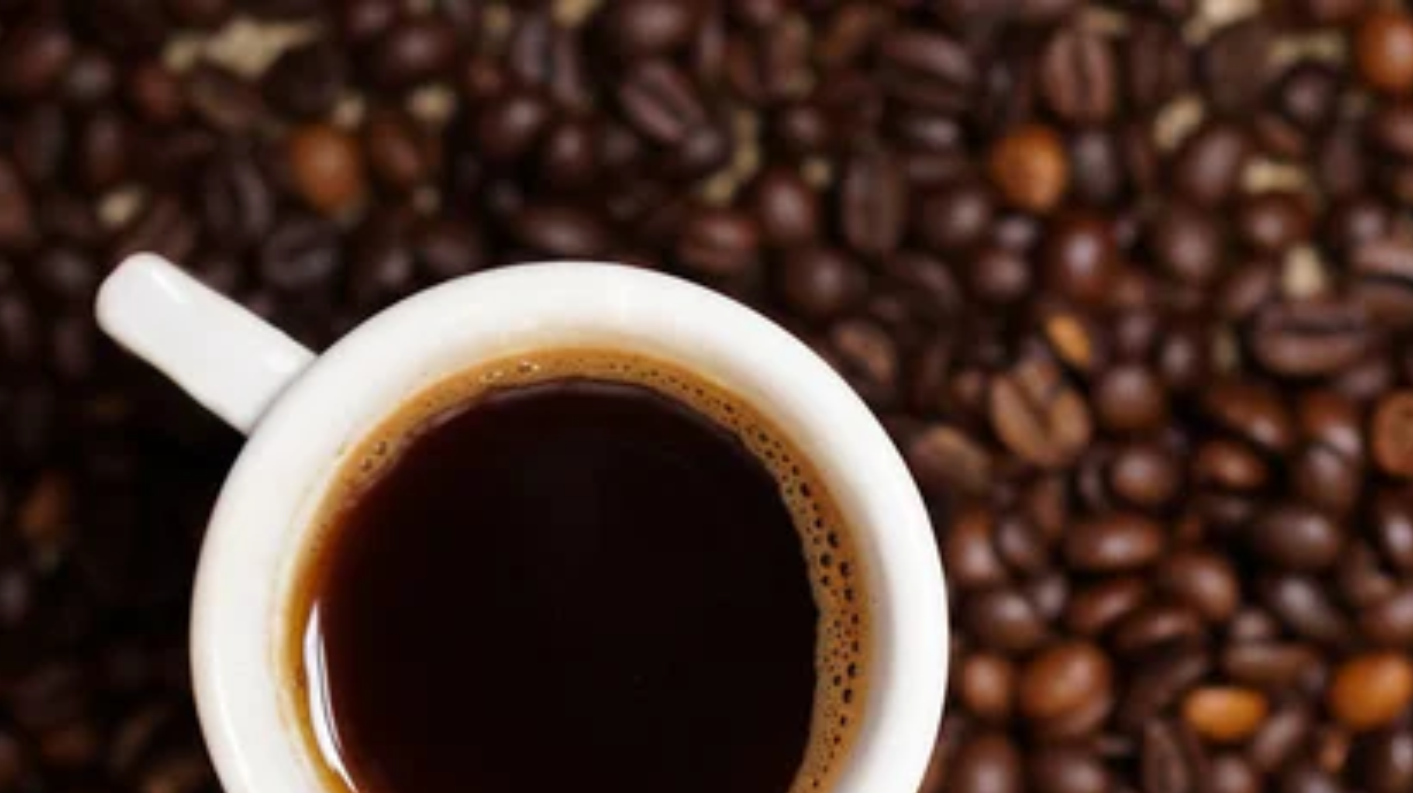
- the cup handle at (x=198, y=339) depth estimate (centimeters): 27.5
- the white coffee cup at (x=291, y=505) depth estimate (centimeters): 28.0
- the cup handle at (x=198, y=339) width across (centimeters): 0.8
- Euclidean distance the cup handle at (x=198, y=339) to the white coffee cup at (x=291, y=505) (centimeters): 1.5
